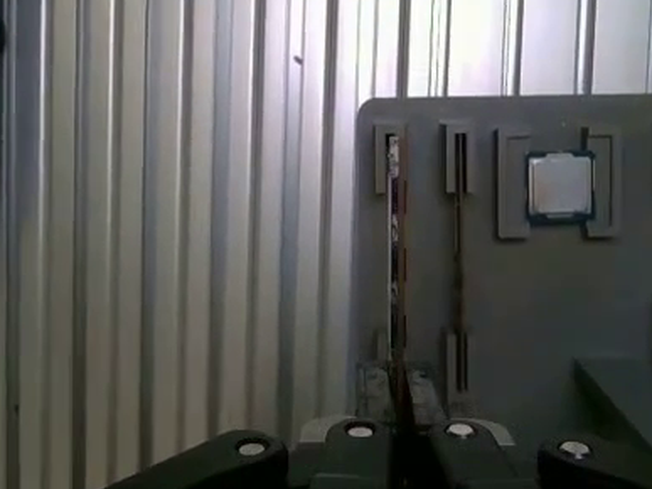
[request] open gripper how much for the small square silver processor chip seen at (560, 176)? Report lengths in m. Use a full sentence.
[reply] The small square silver processor chip seen at (560, 176) is roughly 0.033 m across.
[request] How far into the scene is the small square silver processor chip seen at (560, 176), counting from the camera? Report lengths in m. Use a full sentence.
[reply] The range from the camera to the small square silver processor chip seen at (560, 176) is 0.345 m.
